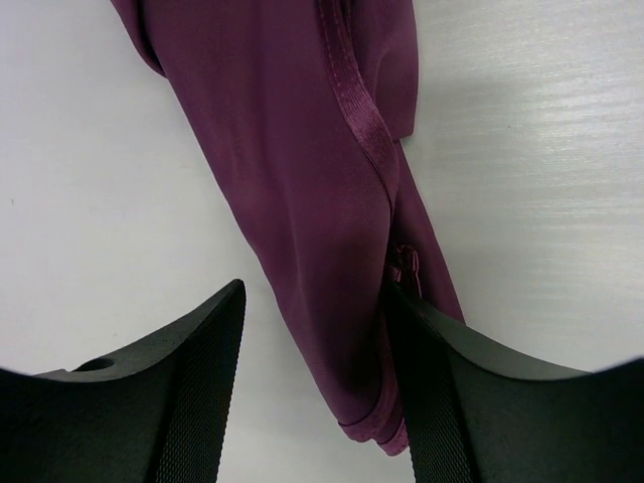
Prompt: Which is nearer to the camera, would you say: the surface at <435, 367> or the surface at <473, 207>?
Response: Going with the surface at <435, 367>.

Prompt: Say the depth of the surface at <155, 170>.
Response: Estimated at 18.9cm.

Prompt: Does the gap between the lens and the surface at <516, 446> exceed 3cm?
Response: Yes.

Prompt: Which sits closer to the camera, the surface at <78, 350> or the surface at <332, 391>, in this frame?
Response: The closer one is the surface at <332, 391>.

Prompt: What's the distance to the surface at <616, 56> from the camera position?
Response: Roughly 11.9cm.

